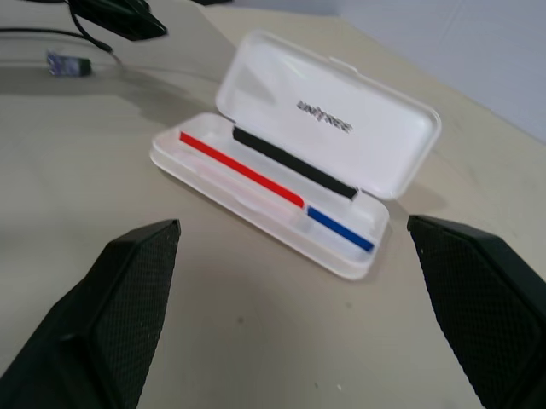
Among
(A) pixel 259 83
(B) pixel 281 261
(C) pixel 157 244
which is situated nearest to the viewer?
(C) pixel 157 244

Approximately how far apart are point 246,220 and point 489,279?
0.18 m

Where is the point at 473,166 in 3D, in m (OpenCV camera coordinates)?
(0.246, -0.045, 0.400)

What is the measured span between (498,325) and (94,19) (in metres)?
0.34

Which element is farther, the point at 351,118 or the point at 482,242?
the point at 351,118

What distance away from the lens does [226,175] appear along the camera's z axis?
0.891ft

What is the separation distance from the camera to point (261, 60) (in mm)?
282

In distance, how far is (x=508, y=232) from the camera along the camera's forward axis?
1.020 ft

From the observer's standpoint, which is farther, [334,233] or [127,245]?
[334,233]

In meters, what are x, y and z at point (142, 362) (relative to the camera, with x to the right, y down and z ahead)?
(-0.027, 0.034, 0.071)

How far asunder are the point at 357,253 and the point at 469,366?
0.17 m

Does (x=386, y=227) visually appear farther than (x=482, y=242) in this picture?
Yes

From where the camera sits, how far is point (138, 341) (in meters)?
0.07

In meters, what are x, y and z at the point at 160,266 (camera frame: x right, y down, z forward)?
(-0.027, 0.016, 0.085)

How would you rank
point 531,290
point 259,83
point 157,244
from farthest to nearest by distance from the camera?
point 259,83 → point 157,244 → point 531,290

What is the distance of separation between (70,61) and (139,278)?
0.35m

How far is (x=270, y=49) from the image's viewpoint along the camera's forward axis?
27.6cm

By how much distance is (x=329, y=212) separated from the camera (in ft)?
0.84

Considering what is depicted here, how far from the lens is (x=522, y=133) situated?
53.1 cm

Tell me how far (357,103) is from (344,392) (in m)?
0.19

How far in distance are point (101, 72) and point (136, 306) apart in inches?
14.33

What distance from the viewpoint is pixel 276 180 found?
11.16 inches

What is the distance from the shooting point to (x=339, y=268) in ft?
0.73
